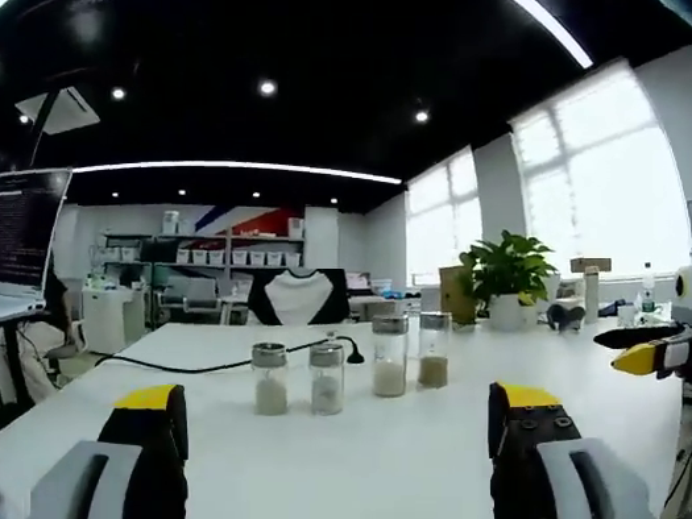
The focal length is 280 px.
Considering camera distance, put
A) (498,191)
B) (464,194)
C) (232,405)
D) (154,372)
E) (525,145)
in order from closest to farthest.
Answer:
1. (232,405)
2. (154,372)
3. (525,145)
4. (498,191)
5. (464,194)

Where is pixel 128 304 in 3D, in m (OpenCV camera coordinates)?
(-2.855, 0.582, 2.785)

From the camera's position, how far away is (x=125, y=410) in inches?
2.46

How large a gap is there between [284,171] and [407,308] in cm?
313.3

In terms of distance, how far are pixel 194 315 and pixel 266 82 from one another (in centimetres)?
365.1

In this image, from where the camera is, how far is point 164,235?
4.305m

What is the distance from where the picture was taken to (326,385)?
317 millimetres

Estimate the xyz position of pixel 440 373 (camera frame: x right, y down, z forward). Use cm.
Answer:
(15.5, 18.4, 40.6)

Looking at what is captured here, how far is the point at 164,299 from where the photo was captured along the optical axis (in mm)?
3947

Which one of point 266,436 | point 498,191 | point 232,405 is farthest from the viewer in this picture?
point 498,191

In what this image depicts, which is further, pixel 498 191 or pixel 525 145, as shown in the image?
pixel 498 191

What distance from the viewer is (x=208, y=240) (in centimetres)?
474.1

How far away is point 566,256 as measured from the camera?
6.260ft

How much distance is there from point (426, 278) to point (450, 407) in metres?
3.842

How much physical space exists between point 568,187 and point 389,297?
255.3 centimetres

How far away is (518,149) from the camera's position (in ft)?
7.784

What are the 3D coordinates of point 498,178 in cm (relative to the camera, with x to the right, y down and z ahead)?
(169.0, -90.0, 264.0)

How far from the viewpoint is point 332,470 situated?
0.195 m

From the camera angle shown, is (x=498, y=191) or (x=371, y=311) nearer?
(x=498, y=191)

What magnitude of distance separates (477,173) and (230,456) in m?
3.474

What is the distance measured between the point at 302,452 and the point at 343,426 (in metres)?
0.074

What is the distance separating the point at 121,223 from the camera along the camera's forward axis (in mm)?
4099

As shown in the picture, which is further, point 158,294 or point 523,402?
point 158,294
